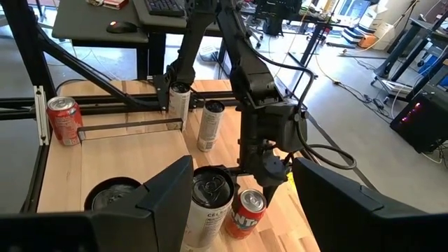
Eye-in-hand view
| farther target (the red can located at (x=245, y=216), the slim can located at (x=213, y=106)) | The slim can. |
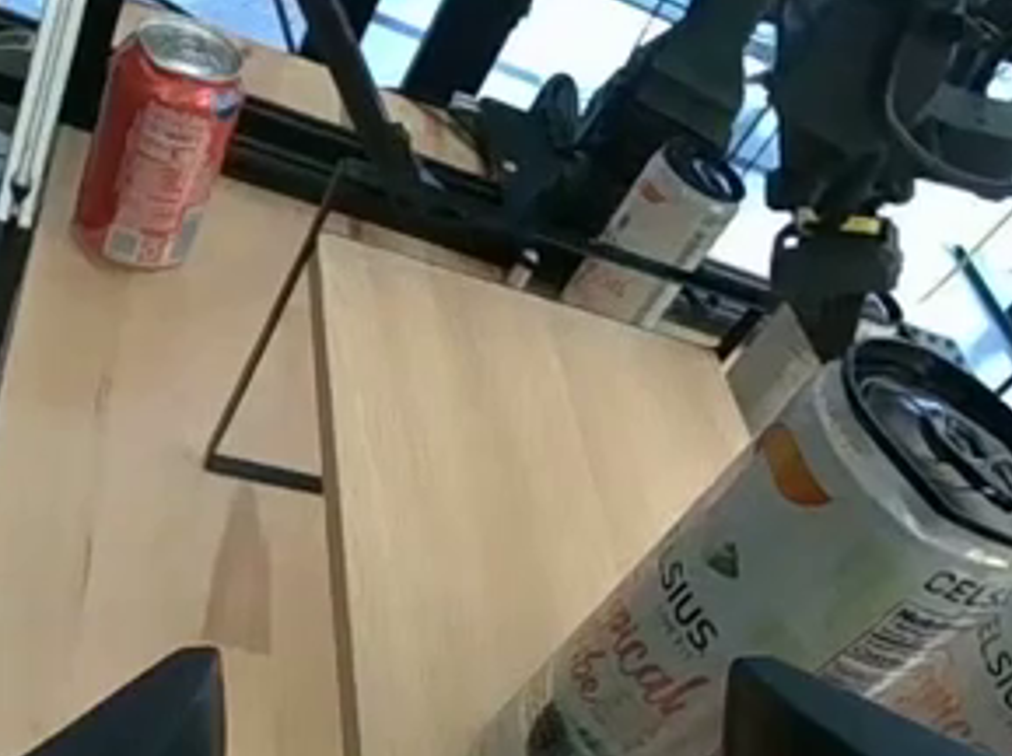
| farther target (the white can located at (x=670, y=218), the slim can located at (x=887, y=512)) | The white can. |
